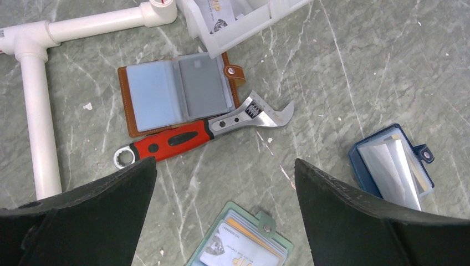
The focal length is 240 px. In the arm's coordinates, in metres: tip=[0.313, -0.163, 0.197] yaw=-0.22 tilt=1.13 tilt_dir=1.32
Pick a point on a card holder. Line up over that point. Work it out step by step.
Card holder: pixel (183, 102)
Going straight down, the gripper lands at: (220, 179)
Error right in the picture ≈ -0.055 m
Error up in the picture ≈ 0.103 m
Picture right, in the arm's axes = (cos(yaw), sin(yaw)) = (cos(-0.22), sin(-0.22)) = (0.976, -0.218)
Picture up, in the arm's axes = (-sin(yaw), cos(yaw)) = (0.218, 0.976)
Move = error right × picture right + error up × picture up = -0.055 × (0.976, -0.218) + 0.103 × (0.218, 0.976) = (-0.031, 0.113) m
Goal = tip + move = (0.313, -0.163) + (-0.031, 0.113) = (0.282, -0.050) m
Length of the move = √((-0.031)² + 0.113²) = 0.117 m
Lined up before the move (within 0.02 m)? 0.117 ≥ 0.02, so no
